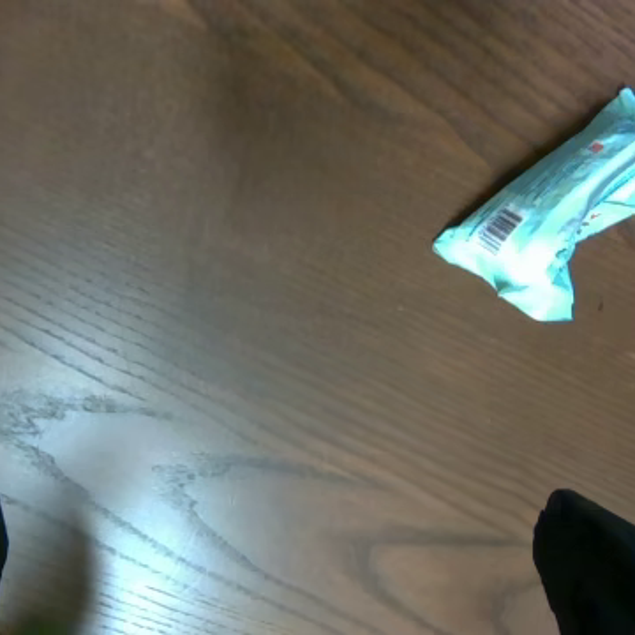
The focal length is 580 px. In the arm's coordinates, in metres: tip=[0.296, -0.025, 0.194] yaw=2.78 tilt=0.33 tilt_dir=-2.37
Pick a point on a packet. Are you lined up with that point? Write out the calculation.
Packet: at (614, 175)
Going straight down, the gripper lands at: (209, 321)
Gap right in the image ≈ 0.184 m
Gap up in the image ≈ 0.074 m
Image right, in the arm's axes = (cos(yaw), sin(yaw)) = (cos(2.78), sin(2.78)) = (-0.935, 0.354)
Image up, in the arm's axes = (-sin(yaw), cos(yaw)) = (-0.354, -0.935)
Move = gap right * image right + gap up * image up = 0.184 * (-0.935, 0.354) + 0.074 * (-0.354, -0.935) = (-0.198, -0.004) m
Goal = tip + move = (0.296, -0.025) + (-0.198, -0.004) = (0.098, -0.029) m
Distance to move = sqrt((-0.198)^2 + (-0.004)^2) = 0.198 m
Lined up (within 0.02 m)? 0.198 >= 0.02, so no
